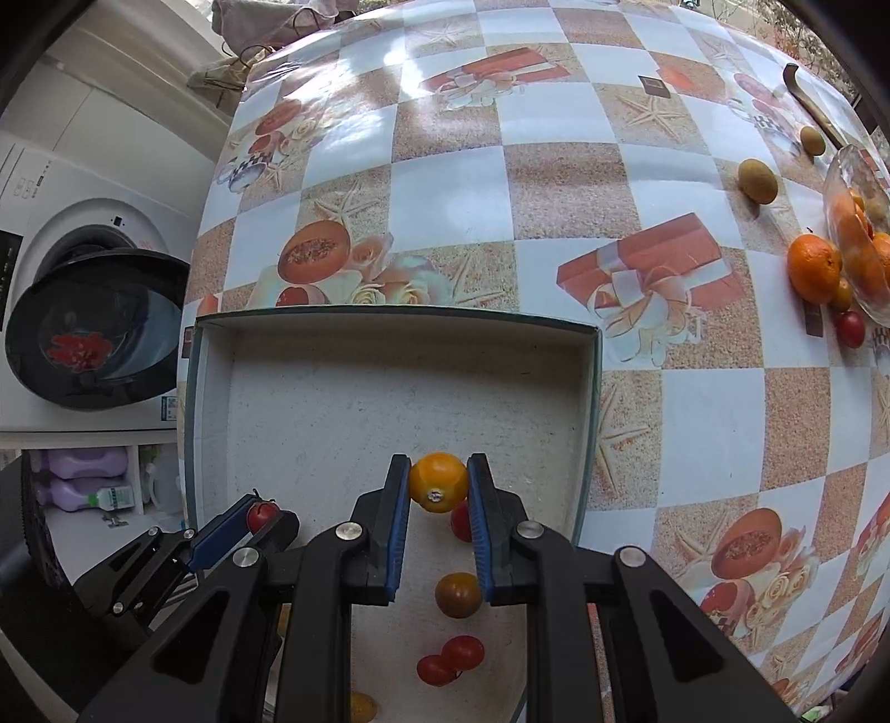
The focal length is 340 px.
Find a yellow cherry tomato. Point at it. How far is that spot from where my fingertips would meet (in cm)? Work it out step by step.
Where the fingertips would meet: at (439, 473), depth ≈ 12.9 cm
Yellow cherry tomato: at (439, 481), depth ≈ 10.4 cm
Ahead = object depth − fingertip depth = 10.4 − 12.9 = -2.5 cm
Right of the fingertips ≈ 0.0 cm
Down from the fingertips ≈ -0.5 cm
Total distance = √(ahead² + right² + down²) = √((-2.5)² + 0.0² + (-0.5)²) = 2.5 cm
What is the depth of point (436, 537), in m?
0.150
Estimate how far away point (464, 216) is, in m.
0.160
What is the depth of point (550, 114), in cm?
14.9
